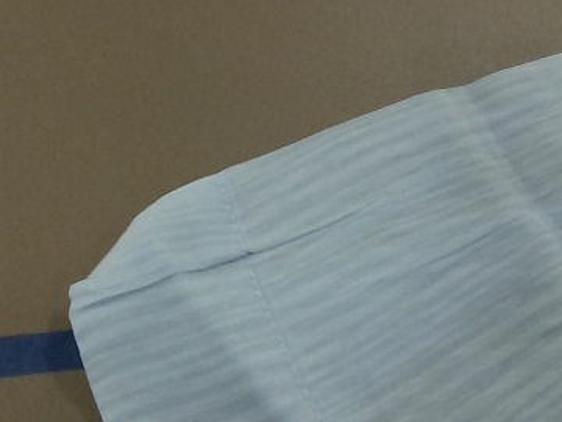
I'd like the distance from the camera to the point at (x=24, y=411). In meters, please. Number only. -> 0.170
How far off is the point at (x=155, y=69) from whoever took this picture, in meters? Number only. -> 0.219
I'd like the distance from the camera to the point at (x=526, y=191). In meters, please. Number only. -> 0.220
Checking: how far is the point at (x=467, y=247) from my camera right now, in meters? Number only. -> 0.208
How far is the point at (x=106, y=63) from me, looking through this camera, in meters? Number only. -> 0.217
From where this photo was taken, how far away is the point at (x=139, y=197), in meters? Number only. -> 0.199
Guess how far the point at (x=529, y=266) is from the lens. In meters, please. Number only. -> 0.208
